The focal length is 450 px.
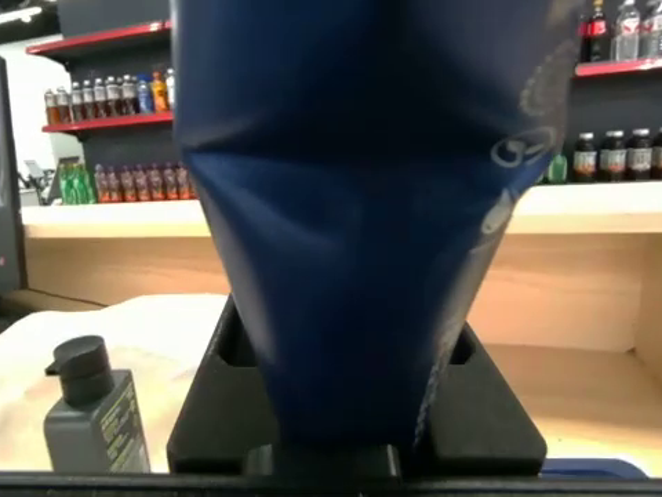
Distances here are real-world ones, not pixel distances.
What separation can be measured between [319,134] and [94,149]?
244.0 cm

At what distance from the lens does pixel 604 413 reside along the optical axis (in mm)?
394

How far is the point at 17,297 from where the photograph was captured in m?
0.65

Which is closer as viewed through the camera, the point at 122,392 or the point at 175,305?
the point at 122,392

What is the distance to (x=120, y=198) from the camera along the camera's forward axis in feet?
6.63

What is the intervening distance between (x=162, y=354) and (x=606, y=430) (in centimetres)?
36.4

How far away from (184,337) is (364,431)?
334 millimetres

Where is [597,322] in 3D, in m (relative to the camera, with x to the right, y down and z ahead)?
(0.270, 0.075, 0.478)

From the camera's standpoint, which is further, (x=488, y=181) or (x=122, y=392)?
(x=122, y=392)

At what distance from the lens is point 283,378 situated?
6.0 centimetres

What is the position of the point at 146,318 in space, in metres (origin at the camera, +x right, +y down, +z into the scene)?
(-0.147, 0.056, 0.351)

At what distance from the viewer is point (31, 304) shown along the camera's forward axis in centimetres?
64.4

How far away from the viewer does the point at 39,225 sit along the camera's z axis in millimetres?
508

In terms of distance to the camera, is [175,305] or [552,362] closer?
[175,305]

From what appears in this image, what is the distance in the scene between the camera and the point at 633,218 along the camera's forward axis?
0.36 meters

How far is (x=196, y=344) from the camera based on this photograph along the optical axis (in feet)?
1.24

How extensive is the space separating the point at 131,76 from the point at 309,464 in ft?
7.45
